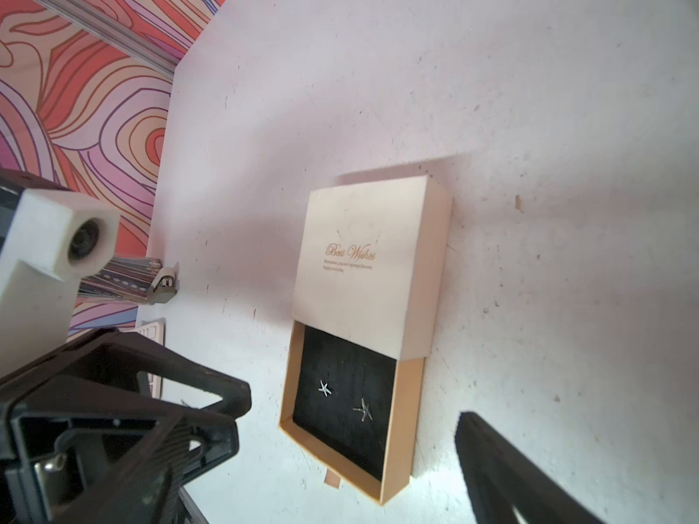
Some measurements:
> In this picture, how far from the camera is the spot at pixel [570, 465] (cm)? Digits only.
13.9
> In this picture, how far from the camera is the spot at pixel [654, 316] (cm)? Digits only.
13.1
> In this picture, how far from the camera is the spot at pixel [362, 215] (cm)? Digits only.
19.0
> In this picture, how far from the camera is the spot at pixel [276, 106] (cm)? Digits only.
34.0
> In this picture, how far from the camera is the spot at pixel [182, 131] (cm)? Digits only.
54.7
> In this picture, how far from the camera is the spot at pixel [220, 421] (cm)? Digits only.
13.3
